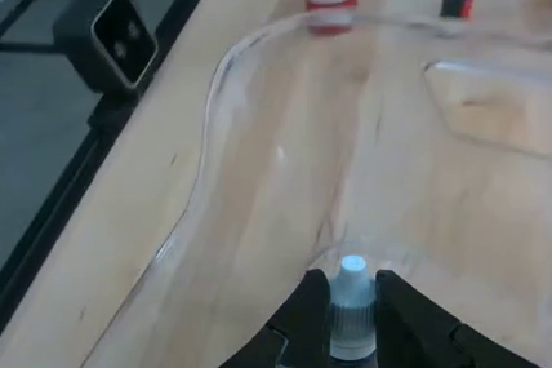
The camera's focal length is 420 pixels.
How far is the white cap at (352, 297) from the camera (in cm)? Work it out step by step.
Real size: about 2.4 cm
Opposite edges: (352, 256), (352, 359)
Size in pixels = 359 - 256 = 103 px
Depth = focal length * real size / size in pixels = 420 * 2.4 / 103 = 9.8 cm
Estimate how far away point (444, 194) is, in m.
0.206
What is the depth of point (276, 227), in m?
0.206
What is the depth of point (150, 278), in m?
0.200
